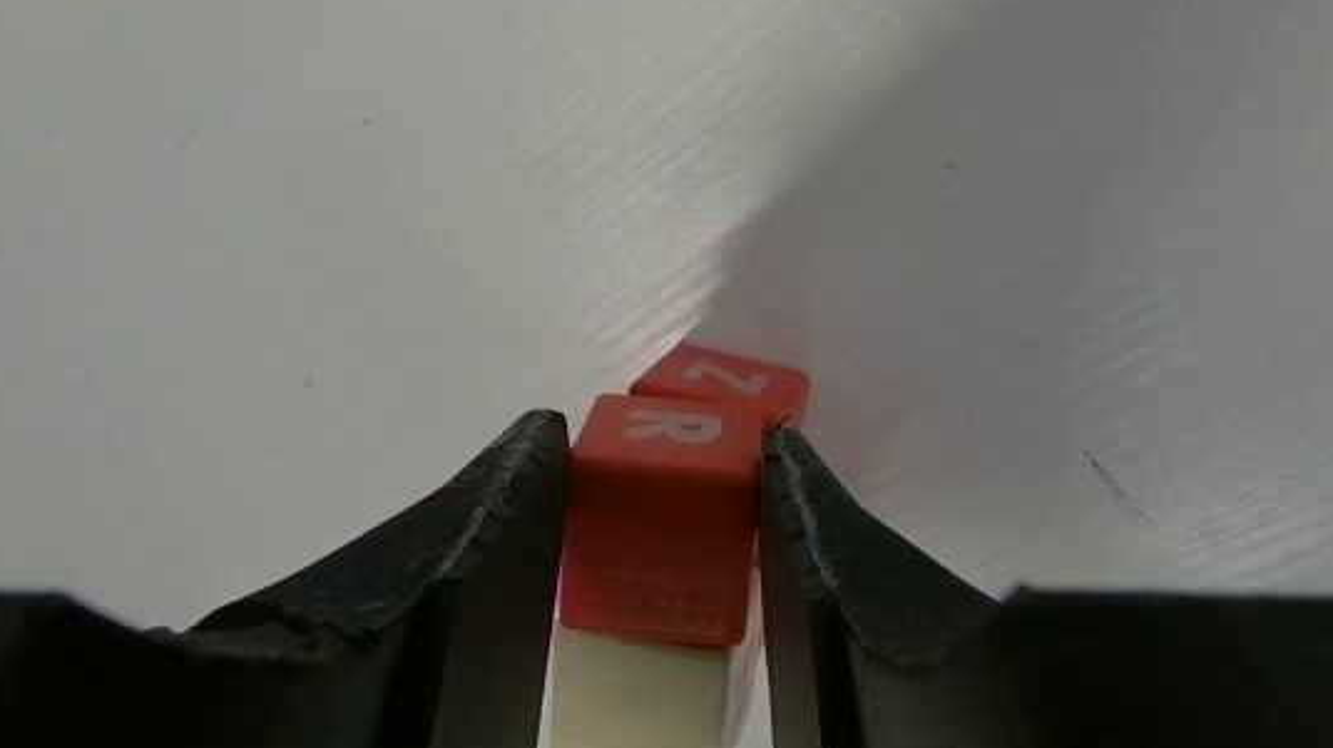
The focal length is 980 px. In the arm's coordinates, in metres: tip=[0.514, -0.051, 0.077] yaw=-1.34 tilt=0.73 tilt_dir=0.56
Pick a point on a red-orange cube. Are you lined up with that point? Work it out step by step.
Red-orange cube: at (660, 533)
Where the gripper would land if it went straight down: (661, 446)
Error right in the image ≈ 0.002 m
Error up in the image ≈ -0.011 m
Image right, in the arm's axes = (cos(yaw), sin(yaw)) = (cos(-1.34), sin(-1.34)) = (0.229, -0.973)
Image up, in the arm's axes = (-sin(yaw), cos(yaw)) = (0.973, 0.229)
Move = error right × image right + error up × image up = 0.002 × (0.229, -0.973) + (-0.011) × (0.973, 0.229) = (-0.010, -0.004) m
New position = tip + move = (0.514, -0.051) + (-0.010, -0.004) = (0.504, -0.055) m
Distance to move = √((-0.010)² + (-0.004)²) = 0.011 m
Lined up (within 0.02 m)? 0.011 < 0.02, so yes
